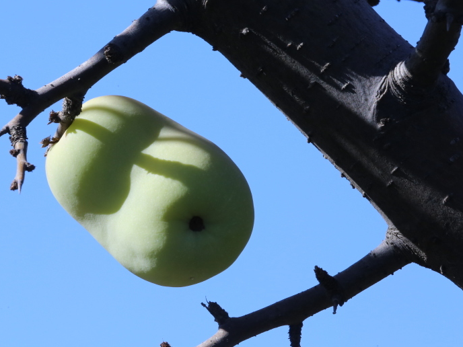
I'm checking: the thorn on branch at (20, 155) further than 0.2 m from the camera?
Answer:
yes
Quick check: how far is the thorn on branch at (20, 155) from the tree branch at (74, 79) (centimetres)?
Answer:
roughly 4.2 cm
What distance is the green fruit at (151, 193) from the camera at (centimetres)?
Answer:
roughly 40.6 cm
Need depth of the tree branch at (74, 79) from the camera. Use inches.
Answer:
roughly 13.4 in
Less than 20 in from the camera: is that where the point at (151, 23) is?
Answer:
yes
